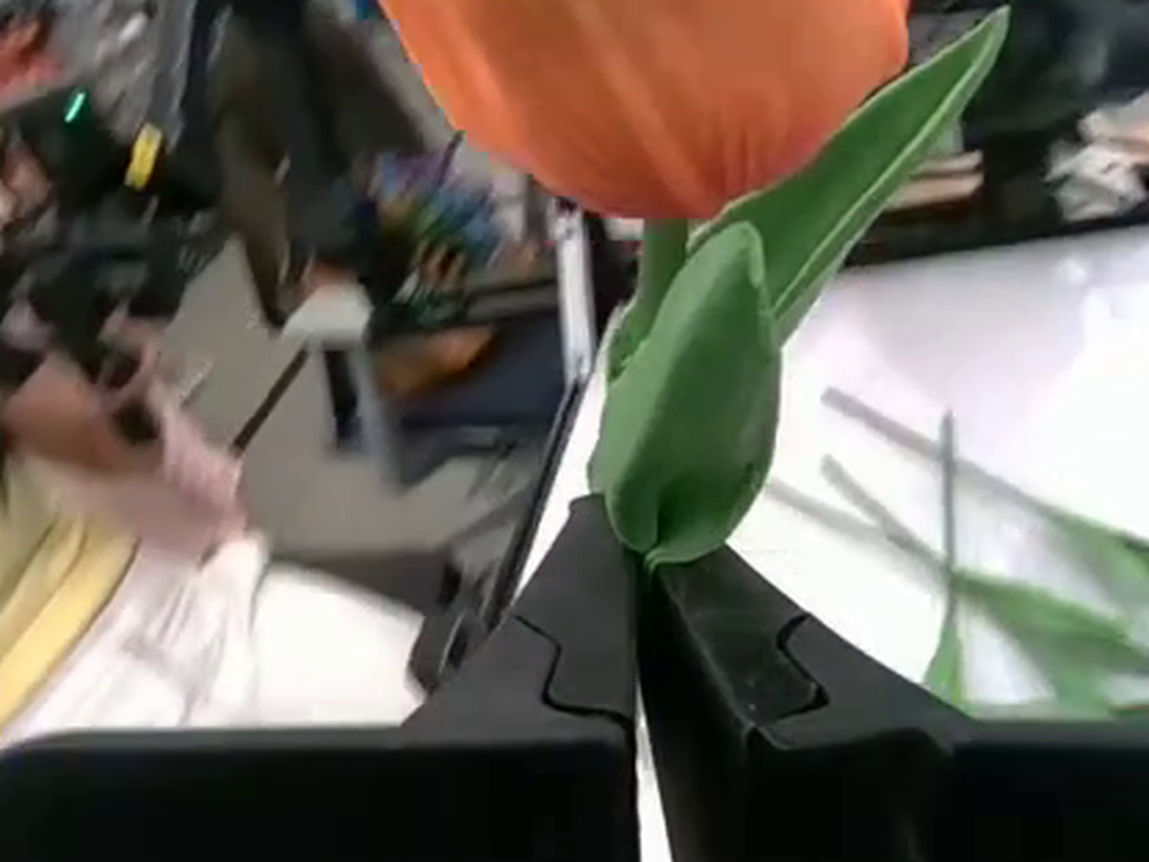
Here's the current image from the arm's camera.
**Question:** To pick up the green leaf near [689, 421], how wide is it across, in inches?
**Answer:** 0.7 inches

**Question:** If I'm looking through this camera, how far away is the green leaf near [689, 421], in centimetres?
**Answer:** 9.0 centimetres

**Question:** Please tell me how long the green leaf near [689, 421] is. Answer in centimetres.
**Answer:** 3.4 centimetres

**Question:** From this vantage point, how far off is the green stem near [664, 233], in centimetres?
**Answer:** 9.1 centimetres

